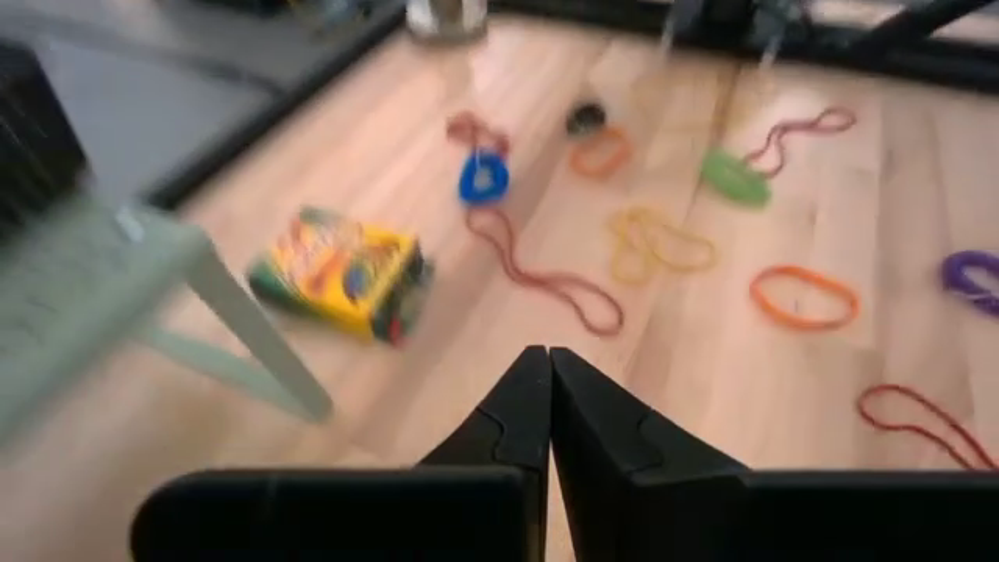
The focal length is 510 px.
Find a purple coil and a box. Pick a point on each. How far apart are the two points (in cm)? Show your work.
Purple coil: pixel (973, 258), depth ≈ 35.2 cm
Box: pixel (345, 272), depth ≈ 33.5 cm
Difference in the image plane ≈ 43.5 cm
Depth difference = 35.2 − 33.5 = 1.7 cm
Total distance = √(difference in the image plane² + depth difference²) = √(43.5² + 1.7²) = 43.5 cm
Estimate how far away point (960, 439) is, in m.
0.28
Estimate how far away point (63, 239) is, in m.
0.18
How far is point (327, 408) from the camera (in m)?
0.30
